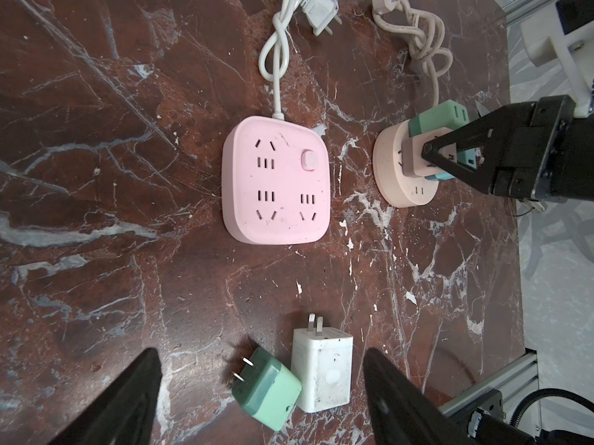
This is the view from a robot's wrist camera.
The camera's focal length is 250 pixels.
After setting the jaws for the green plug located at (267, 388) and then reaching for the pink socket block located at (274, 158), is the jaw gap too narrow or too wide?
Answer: too narrow
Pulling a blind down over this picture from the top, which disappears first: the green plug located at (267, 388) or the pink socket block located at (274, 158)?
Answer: the pink socket block
